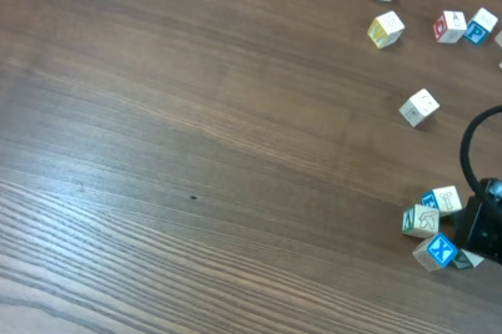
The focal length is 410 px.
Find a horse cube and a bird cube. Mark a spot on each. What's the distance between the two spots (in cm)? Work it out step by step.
Horse cube: at (421, 217), depth: about 45.5 cm
Bird cube: at (387, 28), depth: about 52.2 cm
Difference in the image plane: about 24.6 cm
Depth difference = 52.2 - 45.5 = 6.7 cm
Total distance = sqrt(difference in the image plane^2 + depth difference^2) = sqrt(24.6^2 + 6.7^2) = 25.5 cm
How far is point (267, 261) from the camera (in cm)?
44.0
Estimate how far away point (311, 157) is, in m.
0.483
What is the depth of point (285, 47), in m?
0.518
